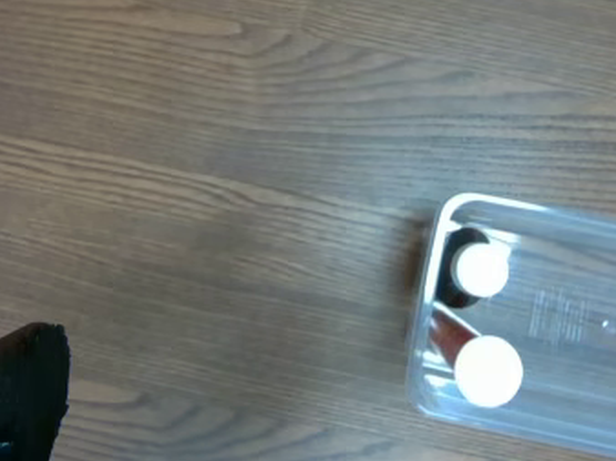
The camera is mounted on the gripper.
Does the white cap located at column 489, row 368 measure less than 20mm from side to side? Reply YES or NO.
NO

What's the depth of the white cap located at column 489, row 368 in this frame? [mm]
The camera is 296mm from the white cap located at column 489, row 368.

